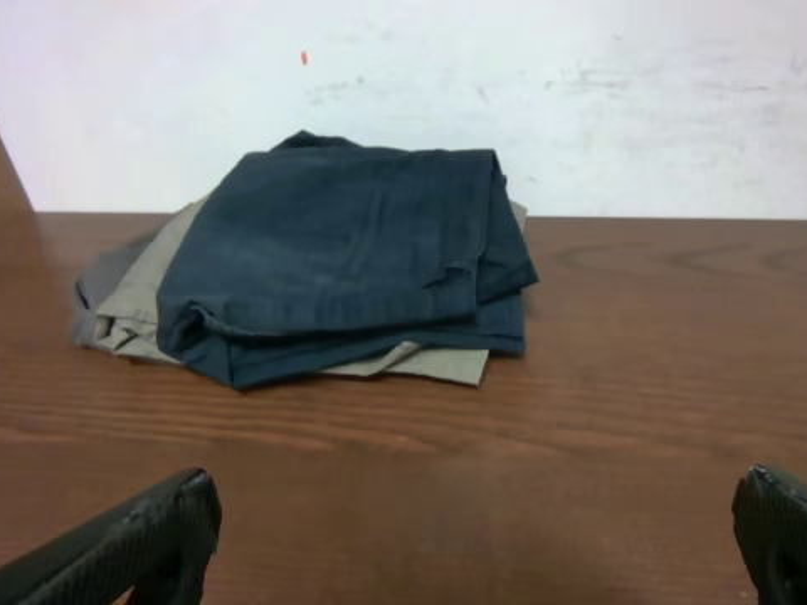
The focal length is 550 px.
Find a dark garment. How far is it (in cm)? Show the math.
Position in the image: (353, 251)
Opposite edges: (167, 273), (519, 230)
Apparent size = sqrt((519 - 167)**2 + (273 - 230)**2) = 355 px
True size ~ 25.2 cm
Distance from the camera = focal length * true size / apparent size = 550 * 25.2 / 355 = 39.0 cm
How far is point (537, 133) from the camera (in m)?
0.56
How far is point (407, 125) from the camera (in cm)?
56.7
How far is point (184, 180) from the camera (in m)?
0.61
